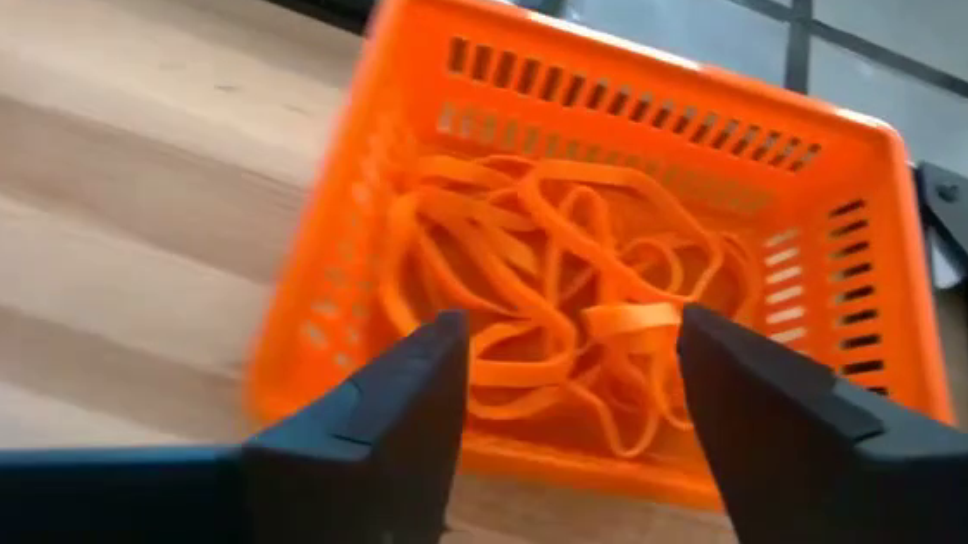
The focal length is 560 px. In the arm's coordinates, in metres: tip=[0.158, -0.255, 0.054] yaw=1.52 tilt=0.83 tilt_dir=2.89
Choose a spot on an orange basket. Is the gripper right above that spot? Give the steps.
Orange basket: at (604, 320)
Spot straight below the gripper: (529, 379)
Gap right in the picture ≈ 0.019 m
Gap up in the picture ≈ 0.015 m
Picture right, in the arm's axes = (cos(yaw), sin(yaw)) = (cos(1.52), sin(1.52)) = (0.051, 0.999)
Picture up, in the arm's axes = (-sin(yaw), cos(yaw)) = (-0.999, 0.051)
Move = gap right × picture right + gap up × picture up = 0.019 × (0.051, 0.999) + 0.015 × (-0.999, 0.051) = (-0.014, 0.020) m
New position = tip + move = (0.158, -0.255) + (-0.014, 0.020) = (0.144, -0.235) m
Length of the move = √((-0.014)² + 0.020²) = 0.024 m
Lined up (within 0.02 m)? 0.024 ≥ 0.02, so no
